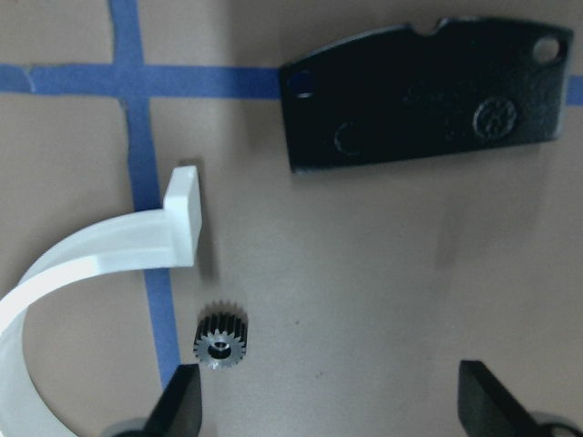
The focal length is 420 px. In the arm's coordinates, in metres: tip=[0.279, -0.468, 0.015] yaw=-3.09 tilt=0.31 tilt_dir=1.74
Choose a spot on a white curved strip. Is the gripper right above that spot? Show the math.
White curved strip: pixel (92, 256)
Spot straight below the gripper: (320, 328)
Error right in the image ≈ -0.076 m
Error up in the image ≈ 0.054 m
Image right, in the arm's axes = (cos(yaw), sin(yaw)) = (cos(-3.09), sin(-3.09)) = (-0.999, -0.052)
Image up, in the arm's axes = (-sin(yaw), cos(yaw)) = (0.052, -0.999)
Move = error right × image right + error up × image up = -0.076 × (-0.999, -0.052) + 0.054 × (0.052, -0.999) = (0.079, -0.050) m
Goal = tip + move = (0.279, -0.468) + (0.079, -0.050) = (0.358, -0.518) m
Distance to move = √(0.079² + (-0.050)²) = 0.093 m
Lined up (within 0.02 m)? 0.093 ≥ 0.02, so no
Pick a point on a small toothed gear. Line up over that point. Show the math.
Small toothed gear: pixel (219, 336)
Spot straight below the gripper: (320, 328)
Error right in the image ≈ -0.042 m
Error up in the image ≈ 0.007 m
Image right, in the arm's axes = (cos(yaw), sin(yaw)) = (cos(-3.09), sin(-3.09)) = (-0.999, -0.052)
Image up, in the arm's axes = (-sin(yaw), cos(yaw)) = (0.052, -0.999)
Move = error right × image right + error up × image up = -0.042 × (-0.999, -0.052) + 0.007 × (0.052, -0.999) = (0.042, -0.005) m
Goal = tip + move = (0.279, -0.468) + (0.042, -0.005) = (0.321, -0.473) m
Distance to move = √(0.042² + (-0.005)²) = 0.042 m
Lined up before moving (within 0.02 m)? 0.042 ≥ 0.02, so no
